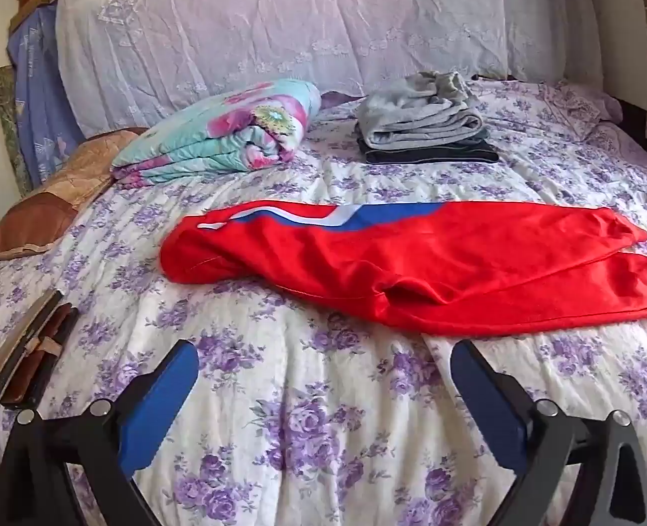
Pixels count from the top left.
**Is it more than 30cm from the camera to the quilt @ (225, 134)? (Y/N)**
Y.

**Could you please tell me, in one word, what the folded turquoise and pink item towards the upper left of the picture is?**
Blanket

**camera to the red pants @ (426, 259) distance pls
No need to be exact. Answer in a sentence.**
In this image, the depth of the red pants @ (426, 259) is roughly 29cm.

**Estimate the distance from the camera to point (272, 161). No need to be exact. Answer in a sentence.**
Seen from the camera, point (272, 161) lies at a depth of 54cm.

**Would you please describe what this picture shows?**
A red garment with a blue and white stripe lies across a bed with a purple floral sheet, with a folded blanket and a small pile of folded clothes behind it and two gripper jaws in the foreground.

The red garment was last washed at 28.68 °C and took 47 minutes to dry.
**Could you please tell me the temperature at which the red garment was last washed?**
The red garment was last washed at 28.68 °C.

